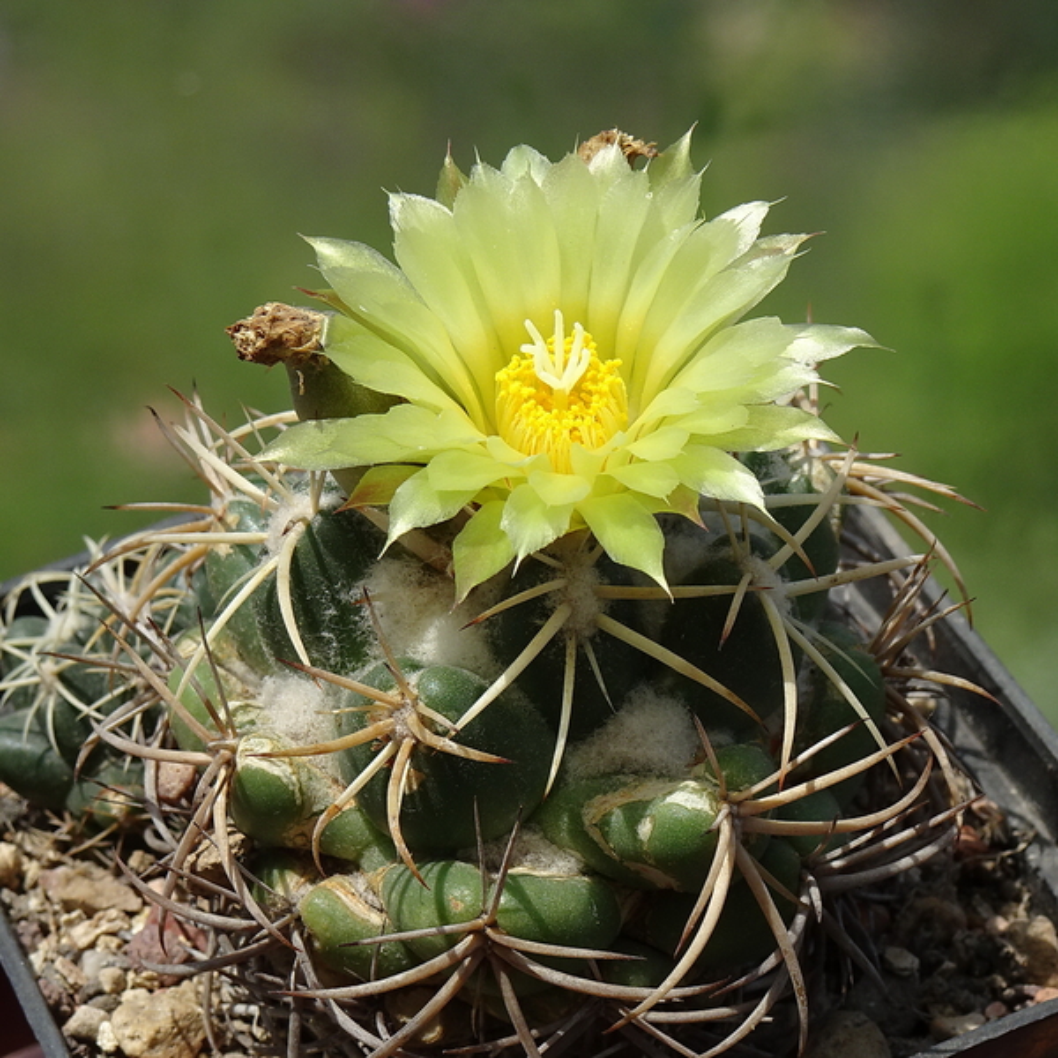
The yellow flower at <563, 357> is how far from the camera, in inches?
The yellow flower at <563, 357> sits about 6.6in away.

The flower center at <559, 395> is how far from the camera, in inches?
The flower center at <559, 395> sits about 6.6in away.

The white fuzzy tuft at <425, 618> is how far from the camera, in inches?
The white fuzzy tuft at <425, 618> sits about 6.6in away.

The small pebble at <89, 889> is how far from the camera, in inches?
The small pebble at <89, 889> sits about 8.4in away.

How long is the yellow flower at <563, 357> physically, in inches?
It's 1.9in long.

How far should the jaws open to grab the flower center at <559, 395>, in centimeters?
I'd estimate 1.1cm.

